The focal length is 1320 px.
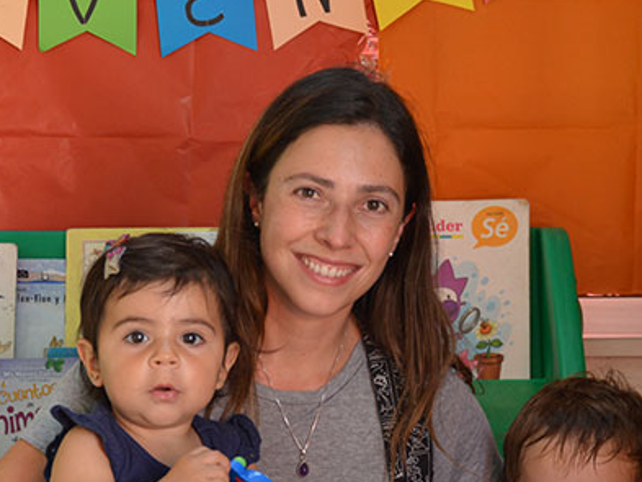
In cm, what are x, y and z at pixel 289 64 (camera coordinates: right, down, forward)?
(-5, -30, 227)

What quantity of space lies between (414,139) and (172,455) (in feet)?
1.55

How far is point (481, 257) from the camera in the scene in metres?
2.14

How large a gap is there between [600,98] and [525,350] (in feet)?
1.55

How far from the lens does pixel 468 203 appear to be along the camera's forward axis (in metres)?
2.16

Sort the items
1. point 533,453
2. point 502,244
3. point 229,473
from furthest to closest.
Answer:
point 502,244, point 533,453, point 229,473

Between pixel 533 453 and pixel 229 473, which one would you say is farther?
pixel 533 453

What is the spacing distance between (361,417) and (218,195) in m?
0.79

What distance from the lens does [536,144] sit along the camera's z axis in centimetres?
227

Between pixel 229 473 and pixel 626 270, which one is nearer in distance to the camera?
pixel 229 473

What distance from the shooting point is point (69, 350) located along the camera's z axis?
211cm

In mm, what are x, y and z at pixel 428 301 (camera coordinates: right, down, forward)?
(133, 75, 1632)

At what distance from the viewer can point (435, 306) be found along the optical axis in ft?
5.36

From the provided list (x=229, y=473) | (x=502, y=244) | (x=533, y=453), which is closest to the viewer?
(x=229, y=473)

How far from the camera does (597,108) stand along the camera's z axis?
227 centimetres

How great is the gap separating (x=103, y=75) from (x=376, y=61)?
465 mm

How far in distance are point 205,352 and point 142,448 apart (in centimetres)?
12

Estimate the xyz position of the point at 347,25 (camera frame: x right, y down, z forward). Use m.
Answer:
(0.04, -0.36, 2.26)

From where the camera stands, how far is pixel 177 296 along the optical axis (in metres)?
1.37

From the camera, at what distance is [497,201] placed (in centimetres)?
216

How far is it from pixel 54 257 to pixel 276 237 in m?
0.76

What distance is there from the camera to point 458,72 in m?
2.28

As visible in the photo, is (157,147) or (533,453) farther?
(157,147)
